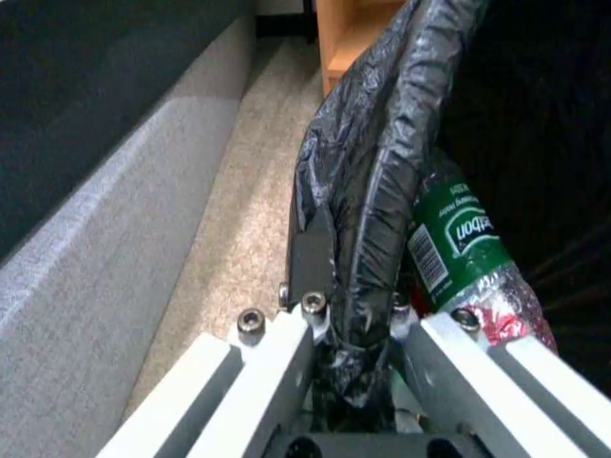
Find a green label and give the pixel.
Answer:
(458,237)

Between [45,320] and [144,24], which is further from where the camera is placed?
[144,24]

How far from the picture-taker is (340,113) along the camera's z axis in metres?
0.131

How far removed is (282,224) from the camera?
505 millimetres

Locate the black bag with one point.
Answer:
[377,157]

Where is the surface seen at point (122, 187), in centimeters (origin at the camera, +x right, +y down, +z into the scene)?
(-19.6, -3.3, 33.6)

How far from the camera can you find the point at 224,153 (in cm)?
63.0

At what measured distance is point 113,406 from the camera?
33.4 centimetres

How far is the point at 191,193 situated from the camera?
0.486 metres

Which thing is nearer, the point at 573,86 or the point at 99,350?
the point at 573,86

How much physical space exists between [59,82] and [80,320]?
0.514ft

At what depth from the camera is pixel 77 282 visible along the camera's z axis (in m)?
0.282

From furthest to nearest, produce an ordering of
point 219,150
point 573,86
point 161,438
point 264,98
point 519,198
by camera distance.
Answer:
point 264,98
point 219,150
point 519,198
point 573,86
point 161,438

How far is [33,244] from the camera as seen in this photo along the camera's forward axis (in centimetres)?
25.9

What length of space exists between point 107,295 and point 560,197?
0.389m

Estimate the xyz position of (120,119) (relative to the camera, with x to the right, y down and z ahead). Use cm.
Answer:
(-19.6, -8.7, 33.2)

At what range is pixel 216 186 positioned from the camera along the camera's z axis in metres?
0.576

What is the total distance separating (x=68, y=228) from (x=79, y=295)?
0.047 metres

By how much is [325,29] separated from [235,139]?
243 mm
